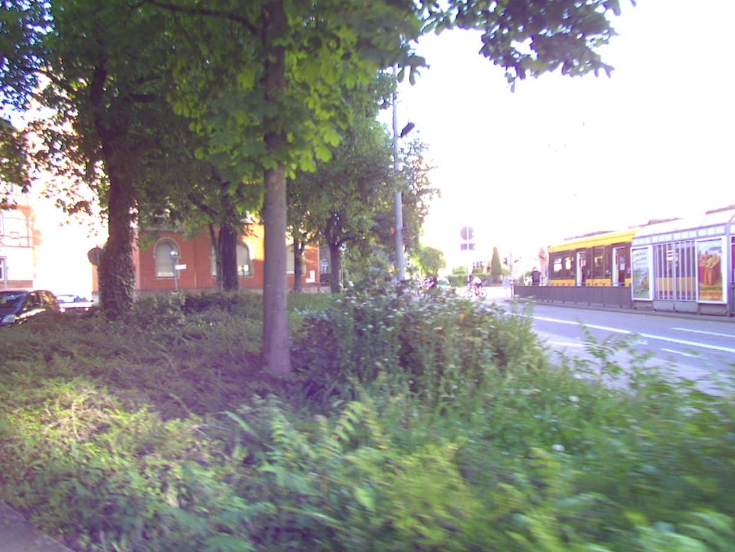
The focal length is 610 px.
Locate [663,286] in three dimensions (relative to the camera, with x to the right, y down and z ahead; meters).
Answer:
(9.75, 0.34, 20.47)

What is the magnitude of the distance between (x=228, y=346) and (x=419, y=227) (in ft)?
84.5

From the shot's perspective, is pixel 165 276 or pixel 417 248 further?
pixel 165 276

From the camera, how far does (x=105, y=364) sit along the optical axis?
595 centimetres

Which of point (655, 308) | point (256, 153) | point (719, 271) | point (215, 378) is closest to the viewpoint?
point (256, 153)

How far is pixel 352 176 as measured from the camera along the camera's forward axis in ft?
50.2

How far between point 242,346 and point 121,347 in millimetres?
1382

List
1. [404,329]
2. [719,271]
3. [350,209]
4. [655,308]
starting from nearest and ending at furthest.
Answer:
[404,329] < [350,209] < [719,271] < [655,308]

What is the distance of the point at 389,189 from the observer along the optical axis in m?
13.9

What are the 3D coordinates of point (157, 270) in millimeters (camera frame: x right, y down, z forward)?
(-14414, -356, 41182)

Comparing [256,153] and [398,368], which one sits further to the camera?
[398,368]

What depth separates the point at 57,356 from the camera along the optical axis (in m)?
5.71

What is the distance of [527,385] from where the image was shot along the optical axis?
19.3 feet

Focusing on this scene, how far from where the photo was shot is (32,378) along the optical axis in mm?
5237

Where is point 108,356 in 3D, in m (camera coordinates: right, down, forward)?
(-2.87, 0.86, 6.62)

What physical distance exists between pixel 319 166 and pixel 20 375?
3373 mm

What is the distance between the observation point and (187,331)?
776 cm

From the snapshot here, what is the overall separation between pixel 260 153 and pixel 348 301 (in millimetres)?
1894

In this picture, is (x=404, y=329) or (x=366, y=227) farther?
(x=366, y=227)

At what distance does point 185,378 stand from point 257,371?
101 centimetres

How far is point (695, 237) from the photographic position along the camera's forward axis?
18.6m

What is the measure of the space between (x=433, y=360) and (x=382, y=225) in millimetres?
25927

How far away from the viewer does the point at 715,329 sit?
14325 mm
